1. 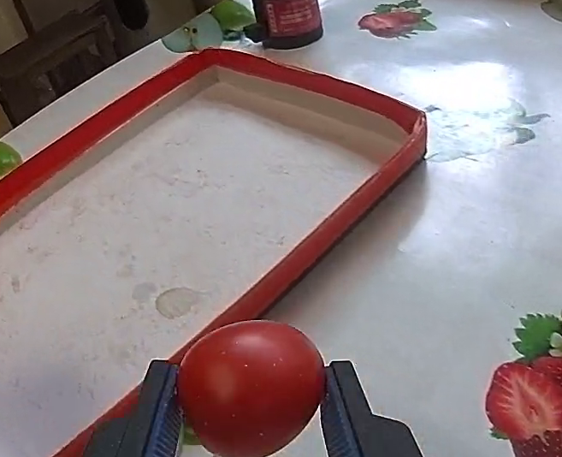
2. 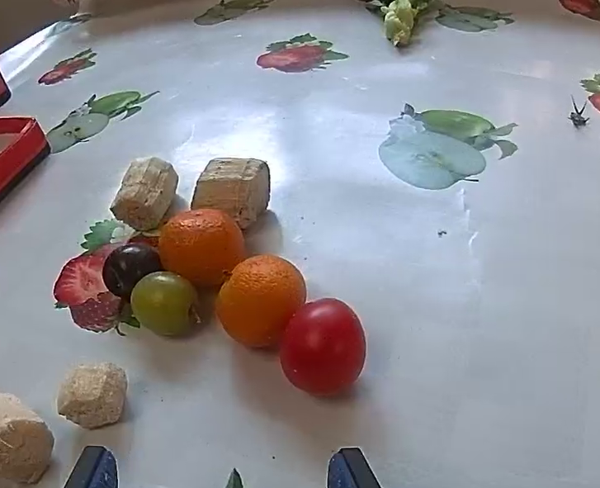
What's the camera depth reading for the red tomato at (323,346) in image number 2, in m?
0.164 metres.
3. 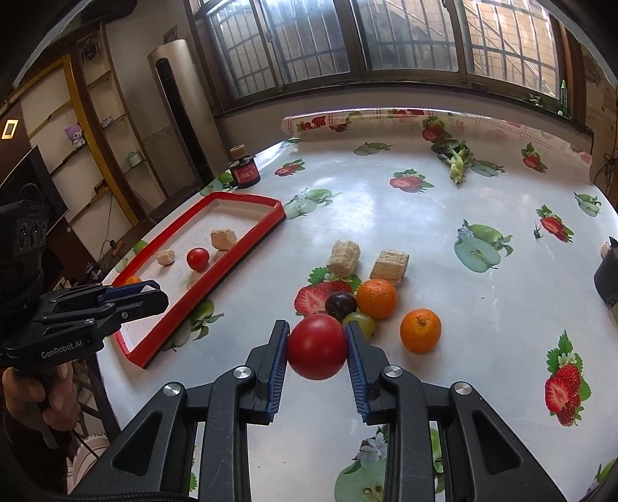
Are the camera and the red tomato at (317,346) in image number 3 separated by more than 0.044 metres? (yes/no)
Yes.
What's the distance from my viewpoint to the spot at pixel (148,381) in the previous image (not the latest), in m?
0.190 metres.
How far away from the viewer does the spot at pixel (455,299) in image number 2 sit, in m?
0.206 metres.
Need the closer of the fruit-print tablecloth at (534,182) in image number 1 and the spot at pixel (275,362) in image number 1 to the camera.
The spot at pixel (275,362) in image number 1.
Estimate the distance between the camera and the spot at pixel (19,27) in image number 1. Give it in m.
1.859 metres.
